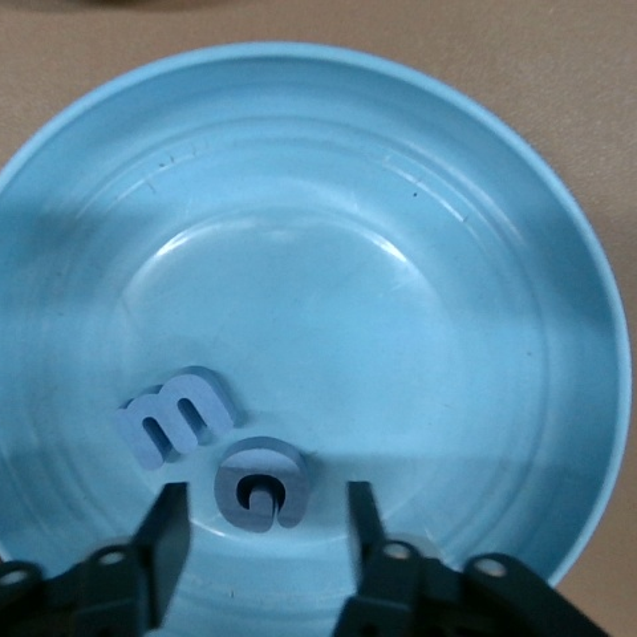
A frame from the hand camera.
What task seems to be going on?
Picking up or placing letter shapes

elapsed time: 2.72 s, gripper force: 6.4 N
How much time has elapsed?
The elapsed time is 2.72 s.

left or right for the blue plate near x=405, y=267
Right.

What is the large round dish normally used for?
Holding or serving food

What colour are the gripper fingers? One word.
Black

